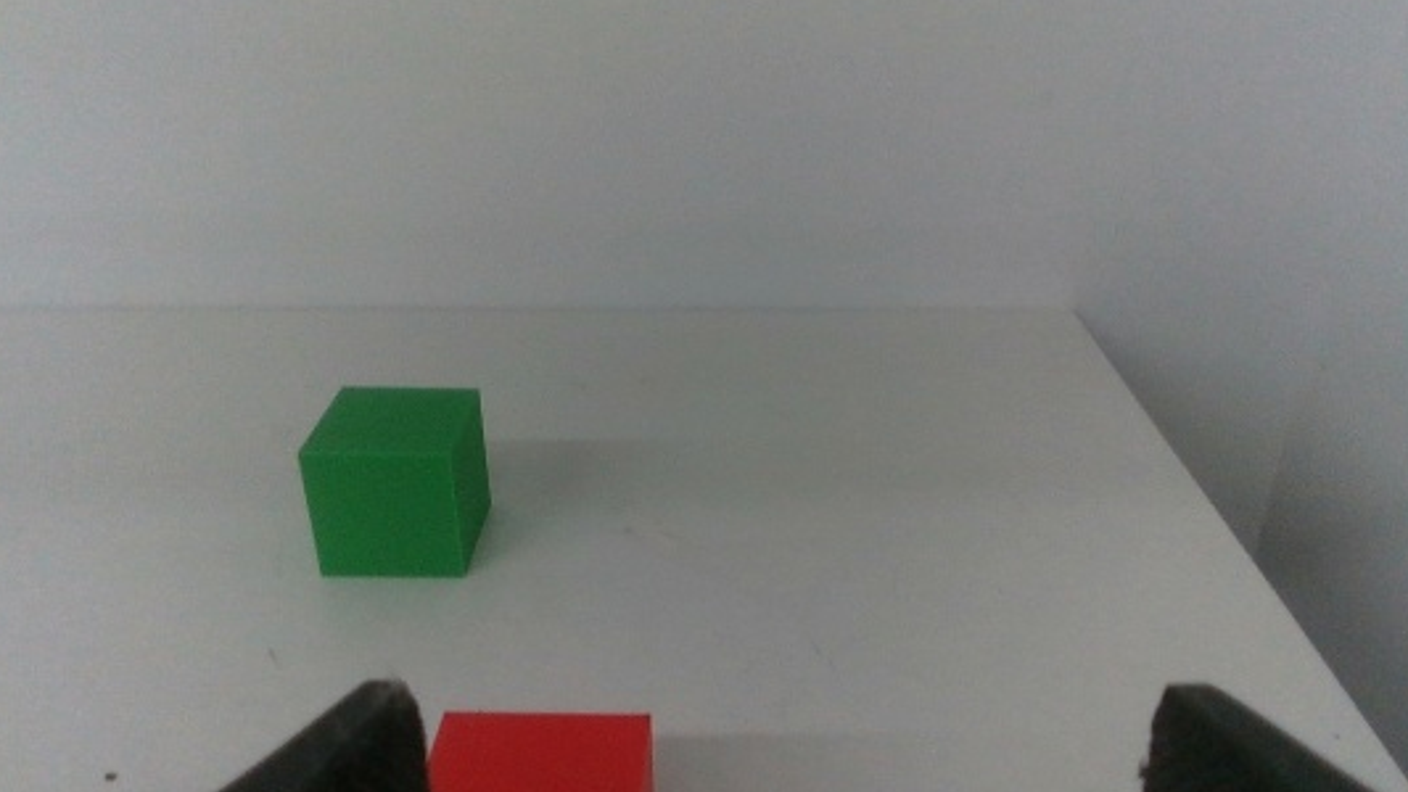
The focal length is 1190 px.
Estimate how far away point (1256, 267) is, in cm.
63.1
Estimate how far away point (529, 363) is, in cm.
58.1
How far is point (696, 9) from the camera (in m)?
0.567
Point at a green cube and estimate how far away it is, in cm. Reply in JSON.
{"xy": [394, 447], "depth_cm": 39.8}
